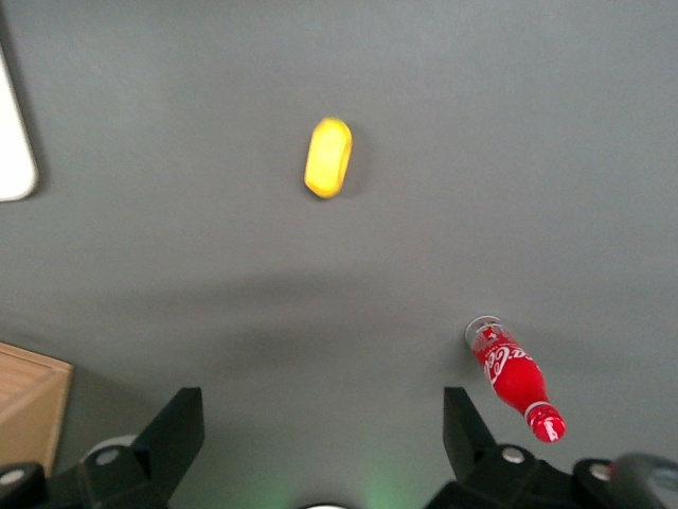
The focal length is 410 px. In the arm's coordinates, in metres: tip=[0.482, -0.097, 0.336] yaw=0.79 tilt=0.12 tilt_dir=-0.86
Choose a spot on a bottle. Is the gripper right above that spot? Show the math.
Bottle: at (514, 375)
Spot straight below the gripper: (339, 228)
Gap right in the picture: about 0.168 m
Gap up in the picture: about -0.122 m
Picture right, in the arm's axes = (cos(yaw), sin(yaw)) = (cos(0.79), sin(0.79)) = (0.704, 0.710)
Picture up, in the arm's axes = (-sin(yaw), cos(yaw)) = (-0.710, 0.704)
Move = gap right * picture right + gap up * picture up = 0.168 * (0.704, 0.710) + (-0.122) * (-0.710, 0.704) = (0.205, 0.033) m
Target = tip + move = (0.482, -0.097) + (0.205, 0.033) = (0.687, -0.064) m
Distance to move = sqrt(0.205^2 + 0.033^2) = 0.208 m
Lined up (within 0.02 m)? 0.208 >= 0.02, so no
